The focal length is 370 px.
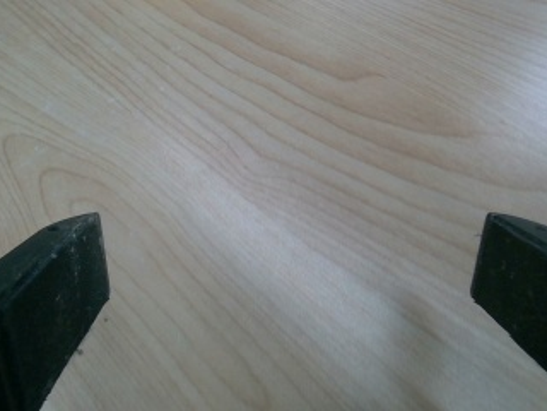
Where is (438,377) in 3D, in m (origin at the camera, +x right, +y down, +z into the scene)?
(0.048, 0.050, 0.109)

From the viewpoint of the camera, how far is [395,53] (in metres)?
0.173

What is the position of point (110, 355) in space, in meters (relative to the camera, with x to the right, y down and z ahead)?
(-0.052, 0.048, 0.116)

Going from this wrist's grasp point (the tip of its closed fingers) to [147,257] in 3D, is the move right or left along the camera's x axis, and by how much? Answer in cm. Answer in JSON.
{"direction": "left", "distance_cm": 4.9}

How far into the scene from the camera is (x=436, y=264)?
0.411 ft

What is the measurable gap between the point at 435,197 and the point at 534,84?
0.074 meters

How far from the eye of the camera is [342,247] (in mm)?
129

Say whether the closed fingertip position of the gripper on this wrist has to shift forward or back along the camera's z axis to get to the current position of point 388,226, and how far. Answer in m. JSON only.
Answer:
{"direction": "forward", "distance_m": 0.020}

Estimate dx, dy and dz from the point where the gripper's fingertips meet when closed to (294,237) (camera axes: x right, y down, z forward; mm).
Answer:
(3, 5, 19)

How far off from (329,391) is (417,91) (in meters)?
0.125

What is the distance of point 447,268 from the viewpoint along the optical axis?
0.408 feet

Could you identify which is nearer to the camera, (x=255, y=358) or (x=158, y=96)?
(x=255, y=358)

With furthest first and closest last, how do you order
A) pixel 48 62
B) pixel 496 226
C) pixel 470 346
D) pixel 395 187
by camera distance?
pixel 48 62 → pixel 395 187 → pixel 470 346 → pixel 496 226

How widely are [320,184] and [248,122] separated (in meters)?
0.042

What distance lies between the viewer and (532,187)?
13.7 centimetres

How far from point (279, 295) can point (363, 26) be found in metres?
0.138

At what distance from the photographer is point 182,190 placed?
5.64 inches

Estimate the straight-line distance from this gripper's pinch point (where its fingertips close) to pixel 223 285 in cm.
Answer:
3.2

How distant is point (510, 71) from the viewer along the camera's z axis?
164 mm

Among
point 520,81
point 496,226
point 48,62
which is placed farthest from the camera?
point 48,62

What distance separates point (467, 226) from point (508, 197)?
0.020 metres

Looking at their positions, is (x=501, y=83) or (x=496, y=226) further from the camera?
(x=501, y=83)

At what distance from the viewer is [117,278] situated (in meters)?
0.128

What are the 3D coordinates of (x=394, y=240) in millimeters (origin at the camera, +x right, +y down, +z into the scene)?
(41, 12, 130)

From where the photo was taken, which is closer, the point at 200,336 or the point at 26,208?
the point at 200,336

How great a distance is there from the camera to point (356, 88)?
0.164m

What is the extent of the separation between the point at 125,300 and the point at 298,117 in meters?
0.098
